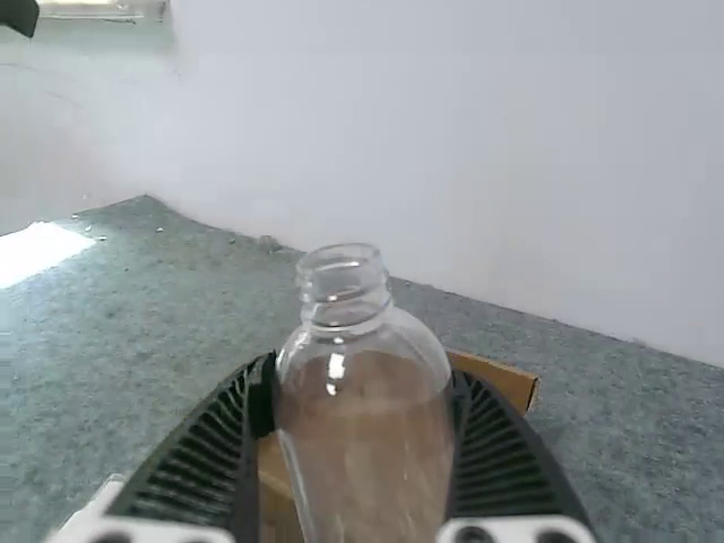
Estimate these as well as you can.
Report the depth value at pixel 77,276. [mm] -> 515
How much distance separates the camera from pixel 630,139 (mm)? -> 397
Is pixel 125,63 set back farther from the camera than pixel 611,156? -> Yep.
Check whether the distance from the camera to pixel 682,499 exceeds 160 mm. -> Yep.
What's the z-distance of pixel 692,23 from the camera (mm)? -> 353
